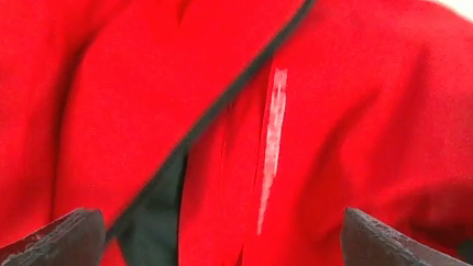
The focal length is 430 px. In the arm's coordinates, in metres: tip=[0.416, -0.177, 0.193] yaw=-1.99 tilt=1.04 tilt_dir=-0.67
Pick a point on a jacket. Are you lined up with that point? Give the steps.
Jacket: pixel (395, 174)
Where the gripper would land if it went straight down: (146, 216)
Offset right in the image ~ 0.128 m
Offset up in the image ~ 0.024 m
Image right, in the arm's axes = (cos(yaw), sin(yaw)) = (cos(-1.99), sin(-1.99)) = (-0.407, -0.913)
Image up, in the arm's axes = (-sin(yaw), cos(yaw)) = (0.913, -0.407)
Move = offset right * image right + offset up * image up = 0.128 * (-0.407, -0.913) + 0.024 * (0.913, -0.407) = (-0.030, -0.127) m
Target = tip + move = (0.416, -0.177) + (-0.030, -0.127) = (0.386, -0.304) m
Length of the move = sqrt((-0.030)**2 + (-0.127)**2) = 0.130 m
Lined up (within 0.02 m)? 0.130 >= 0.02, so no
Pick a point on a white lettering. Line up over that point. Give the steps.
White lettering: pixel (272, 144)
Where the gripper would land if it went straight down: (146, 216)
Offset right in the image ~ 0.065 m
Offset up in the image ~ 0.042 m
Image right, in the arm's axes = (cos(yaw), sin(yaw)) = (cos(-1.99), sin(-1.99)) = (-0.407, -0.913)
Image up, in the arm's axes = (-sin(yaw), cos(yaw)) = (0.913, -0.407)
Move = offset right * image right + offset up * image up = 0.065 * (-0.407, -0.913) + 0.042 * (0.913, -0.407) = (0.012, -0.076) m
Target = tip + move = (0.416, -0.177) + (0.012, -0.076) = (0.428, -0.253) m
Length of the move = sqrt(0.012**2 + (-0.076)**2) = 0.077 m
Lined up to begin with (within 0.02 m)? 0.077 >= 0.02, so no
